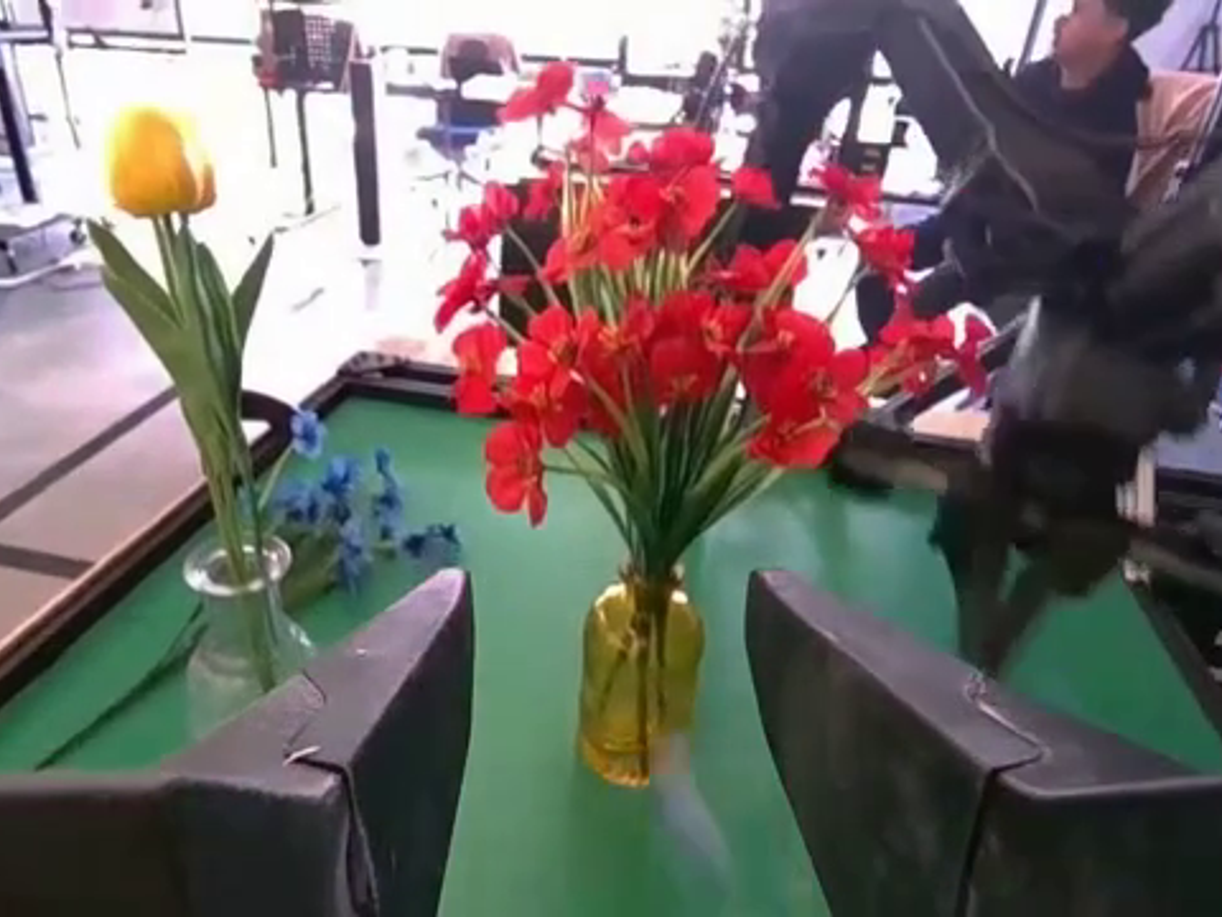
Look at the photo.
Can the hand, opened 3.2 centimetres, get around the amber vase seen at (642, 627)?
no
